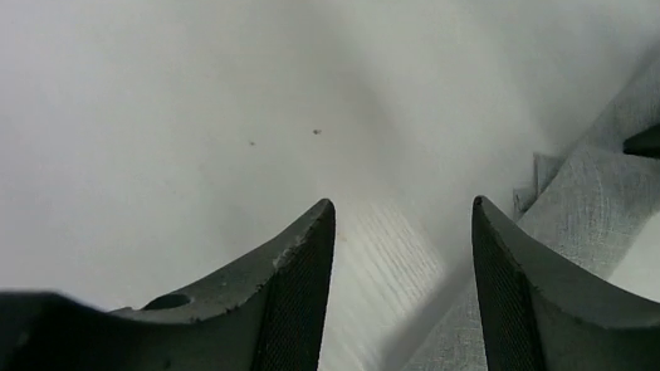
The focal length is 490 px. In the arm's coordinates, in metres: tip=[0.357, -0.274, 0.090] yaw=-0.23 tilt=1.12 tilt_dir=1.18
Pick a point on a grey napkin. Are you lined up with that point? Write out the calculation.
Grey napkin: at (588, 201)
Going straight down, the gripper lands at: (346, 223)
Offset right in the image ≈ 0.112 m
Offset up in the image ≈ 0.011 m
Image right, in the arm's axes = (cos(yaw), sin(yaw)) = (cos(-0.23), sin(-0.23)) = (0.974, -0.228)
Image up, in the arm's axes = (-sin(yaw), cos(yaw)) = (0.228, 0.974)
Move = offset right × image right + offset up × image up = 0.112 × (0.974, -0.228) + 0.011 × (0.228, 0.974) = (0.112, -0.015) m
Target = tip + move = (0.357, -0.274) + (0.112, -0.015) = (0.469, -0.289) m
Length of the move = √(0.112² + (-0.015)²) = 0.113 m
Lined up (within 0.02 m)? 0.113 ≥ 0.02, so no
